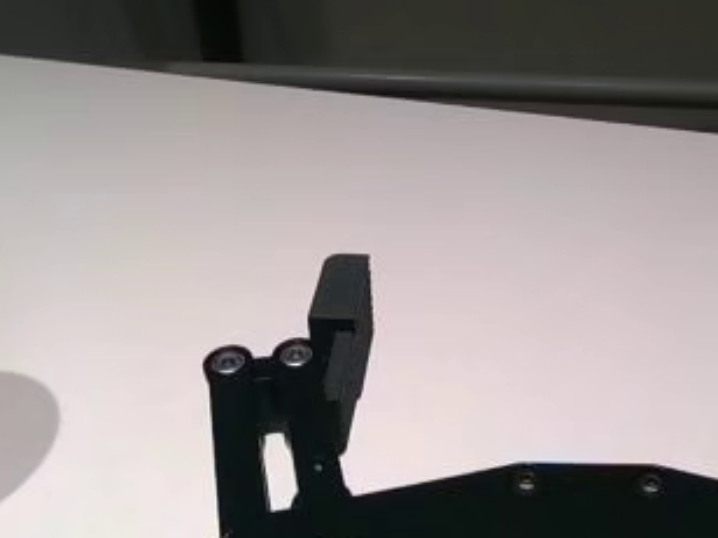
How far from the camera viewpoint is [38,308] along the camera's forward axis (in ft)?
1.231

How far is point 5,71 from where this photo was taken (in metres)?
0.568

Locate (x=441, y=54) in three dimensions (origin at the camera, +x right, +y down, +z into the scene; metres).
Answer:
(0.089, -0.231, 0.976)

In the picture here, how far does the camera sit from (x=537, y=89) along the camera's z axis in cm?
78.7

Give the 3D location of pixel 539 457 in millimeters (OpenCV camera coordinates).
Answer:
(56, 58, 287)

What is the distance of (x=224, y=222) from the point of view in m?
0.412

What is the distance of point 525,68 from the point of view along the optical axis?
3.152ft

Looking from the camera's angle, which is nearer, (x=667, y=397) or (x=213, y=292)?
(x=667, y=397)

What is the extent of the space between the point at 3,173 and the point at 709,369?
337 millimetres

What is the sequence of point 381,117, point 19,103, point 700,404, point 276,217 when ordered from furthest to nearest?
point 19,103 → point 381,117 → point 276,217 → point 700,404

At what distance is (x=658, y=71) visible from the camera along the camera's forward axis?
926 millimetres

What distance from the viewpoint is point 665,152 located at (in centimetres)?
42.7

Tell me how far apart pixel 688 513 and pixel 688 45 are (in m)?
0.882

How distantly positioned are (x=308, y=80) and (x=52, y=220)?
1.410ft

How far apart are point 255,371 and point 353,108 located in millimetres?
355

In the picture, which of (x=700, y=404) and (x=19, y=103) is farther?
(x=19, y=103)

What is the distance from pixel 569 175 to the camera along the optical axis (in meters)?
0.419

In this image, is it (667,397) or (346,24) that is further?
(346,24)

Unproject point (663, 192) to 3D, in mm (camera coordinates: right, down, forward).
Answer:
(137, -34, 401)

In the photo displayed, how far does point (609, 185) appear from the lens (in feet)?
1.341

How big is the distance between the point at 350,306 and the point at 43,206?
309 mm

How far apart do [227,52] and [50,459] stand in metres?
0.842

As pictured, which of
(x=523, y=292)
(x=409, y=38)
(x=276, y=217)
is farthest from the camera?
(x=409, y=38)
